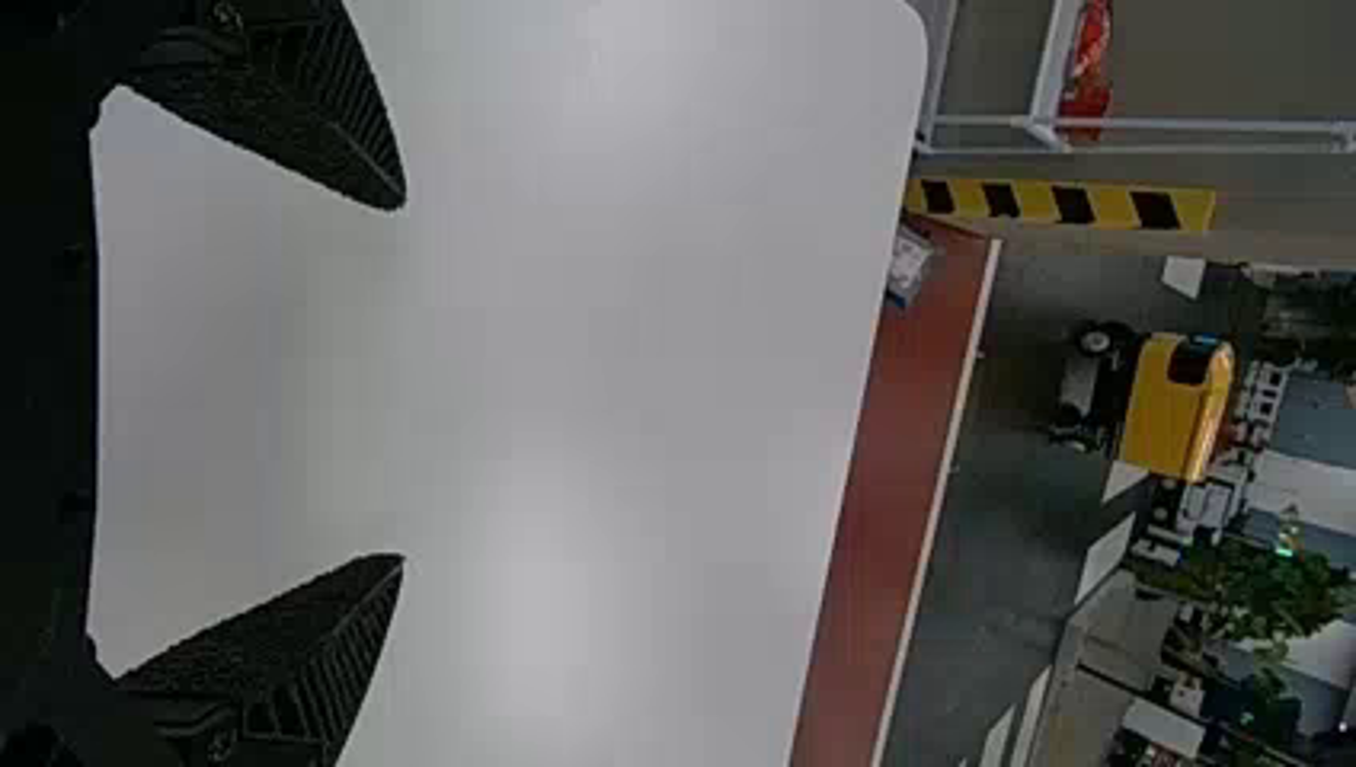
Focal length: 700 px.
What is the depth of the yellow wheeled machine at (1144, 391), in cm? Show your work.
Actual span ≈ 74.6 cm
Opposite edges: (1127, 463), (1159, 333)
Apparent span = √((1159 − 1127)² + (463 − 333)²) = 134 px
Distance from the camera = focal length × actual span ÷ apparent span = 700 × 74.6 ÷ 134 = 389.7 cm
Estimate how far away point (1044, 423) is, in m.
3.89
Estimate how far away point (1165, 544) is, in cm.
763.8
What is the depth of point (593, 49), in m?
0.31
